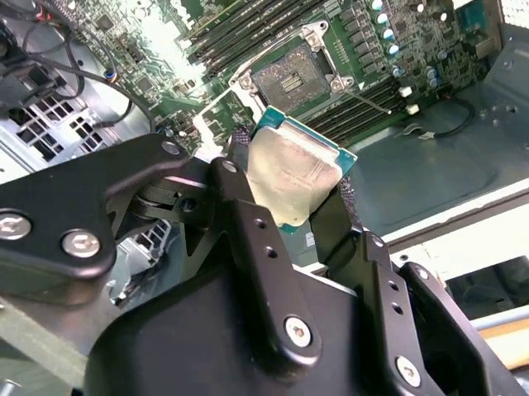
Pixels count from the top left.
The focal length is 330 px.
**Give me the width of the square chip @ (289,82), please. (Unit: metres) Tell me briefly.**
I'd estimate 0.057 m.

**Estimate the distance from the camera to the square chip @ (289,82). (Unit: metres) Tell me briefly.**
It's 0.310 m away.

